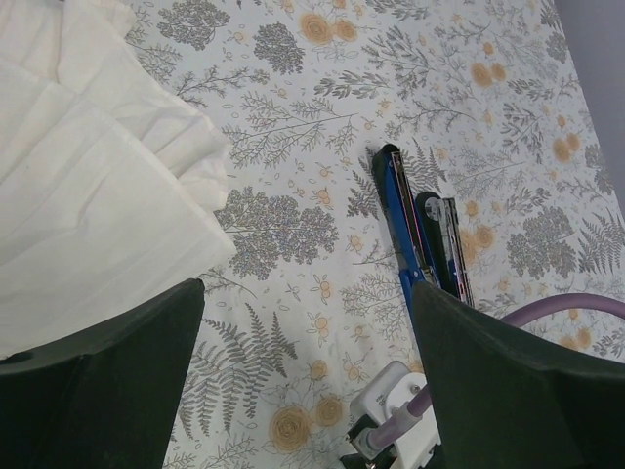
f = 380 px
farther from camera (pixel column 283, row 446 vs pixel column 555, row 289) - Pixel column 555, row 289.
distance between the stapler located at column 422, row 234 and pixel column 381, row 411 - 23.9 cm.
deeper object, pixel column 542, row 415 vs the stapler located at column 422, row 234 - The stapler located at column 422, row 234.
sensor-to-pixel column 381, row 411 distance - 21.4 cm.
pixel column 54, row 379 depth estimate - 6.5 cm.
